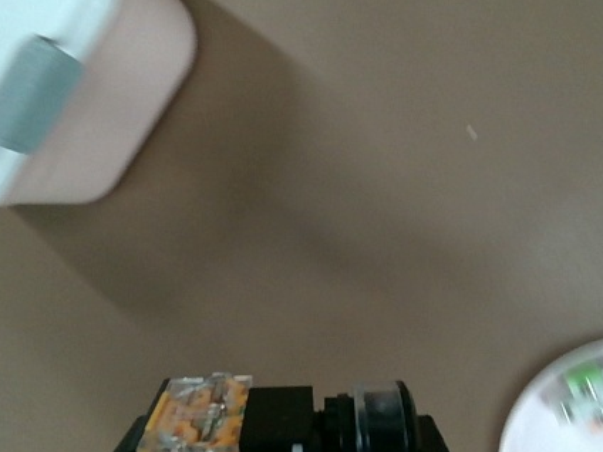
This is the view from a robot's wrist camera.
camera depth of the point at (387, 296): 0.400 metres.
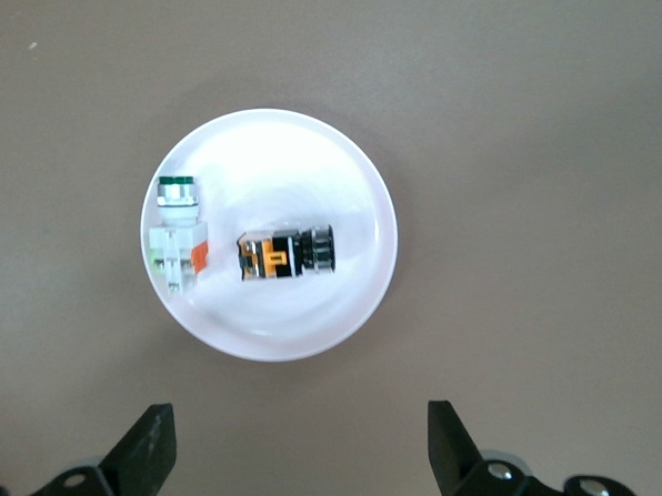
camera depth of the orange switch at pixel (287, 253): 0.294 metres.
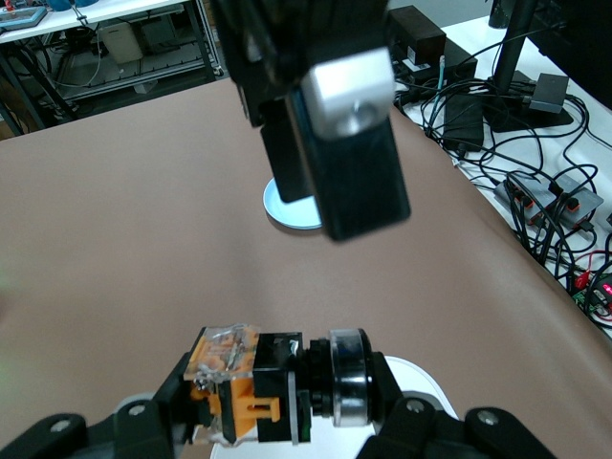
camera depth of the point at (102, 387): 0.568 metres.
